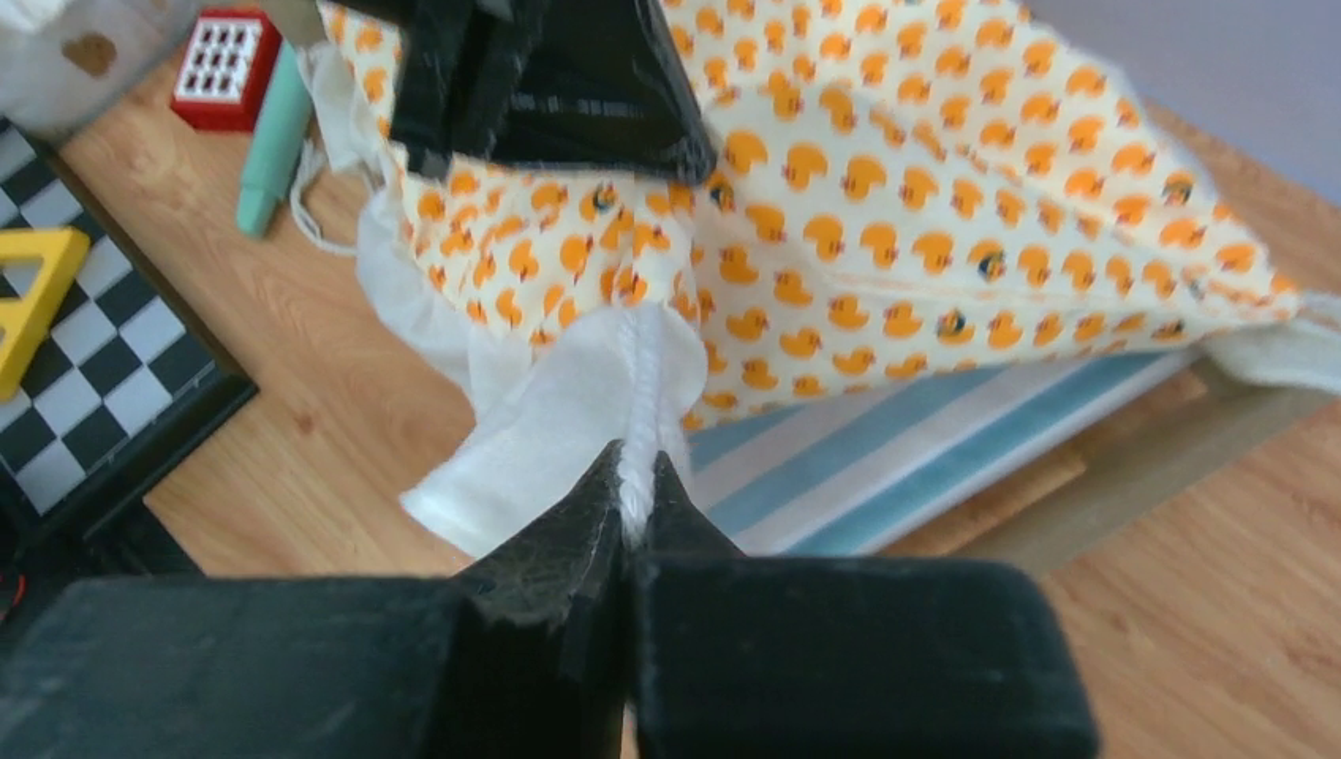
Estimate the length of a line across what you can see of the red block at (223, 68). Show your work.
Actual span ≈ 7.0 cm
Opposite edges: (186, 56), (267, 83)
Span in the image = √((267 - 186)² + (83 - 56)²) = 85 px
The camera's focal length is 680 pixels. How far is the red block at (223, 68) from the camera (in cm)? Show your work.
Distance = focal length × actual span / span in the image = 680 × 7.0 / 85 = 56.0 cm
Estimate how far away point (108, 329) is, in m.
0.473
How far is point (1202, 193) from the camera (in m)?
0.313
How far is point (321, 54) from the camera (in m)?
0.403
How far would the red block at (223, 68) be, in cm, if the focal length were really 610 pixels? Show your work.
Distance = focal length × actual span / span in the image = 610 × 7.0 / 85 = 50.2 cm
